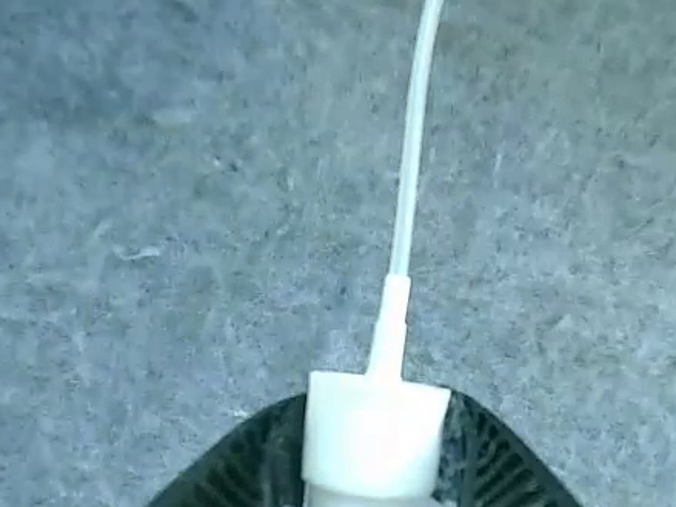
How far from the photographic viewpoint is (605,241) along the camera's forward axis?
0.260 meters

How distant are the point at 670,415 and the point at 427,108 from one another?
0.152 metres

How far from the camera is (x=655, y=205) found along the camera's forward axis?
0.261 meters

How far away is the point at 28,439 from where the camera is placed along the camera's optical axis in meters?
0.252

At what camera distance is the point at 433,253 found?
258mm

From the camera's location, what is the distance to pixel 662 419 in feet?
0.850

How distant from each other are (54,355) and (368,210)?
12.2 cm

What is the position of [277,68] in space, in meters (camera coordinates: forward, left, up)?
(0.259, 0.021, 0.067)

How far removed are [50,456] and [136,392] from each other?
0.037m

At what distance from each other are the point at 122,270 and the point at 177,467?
0.073m

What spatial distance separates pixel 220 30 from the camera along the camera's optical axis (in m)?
0.258

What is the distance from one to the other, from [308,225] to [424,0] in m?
0.094

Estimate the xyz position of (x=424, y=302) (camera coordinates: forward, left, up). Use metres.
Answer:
(0.257, -0.032, -0.018)

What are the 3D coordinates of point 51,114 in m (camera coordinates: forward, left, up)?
(0.256, 0.099, 0.048)

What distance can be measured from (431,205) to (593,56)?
0.279 feet

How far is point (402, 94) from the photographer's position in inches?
10.23

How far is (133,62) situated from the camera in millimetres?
257

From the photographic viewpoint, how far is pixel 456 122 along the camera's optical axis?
260 millimetres
